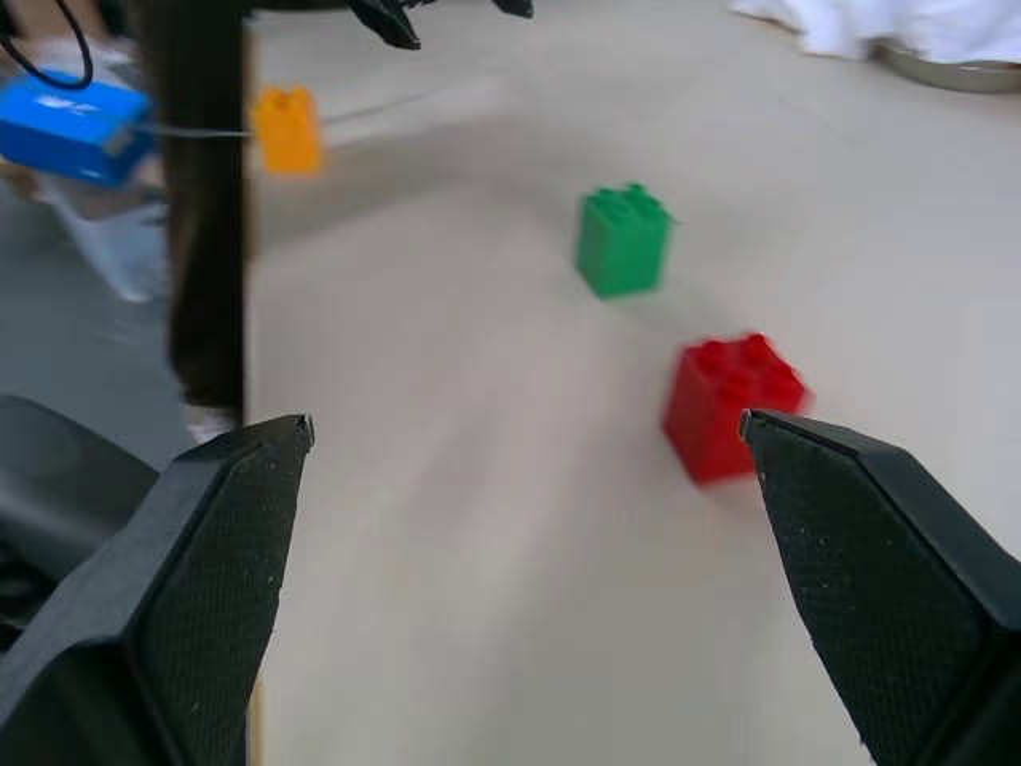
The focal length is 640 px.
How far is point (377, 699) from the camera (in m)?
0.159
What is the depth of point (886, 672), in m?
0.068
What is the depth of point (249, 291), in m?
0.294
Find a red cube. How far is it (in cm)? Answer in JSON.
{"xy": [728, 406], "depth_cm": 18.8}
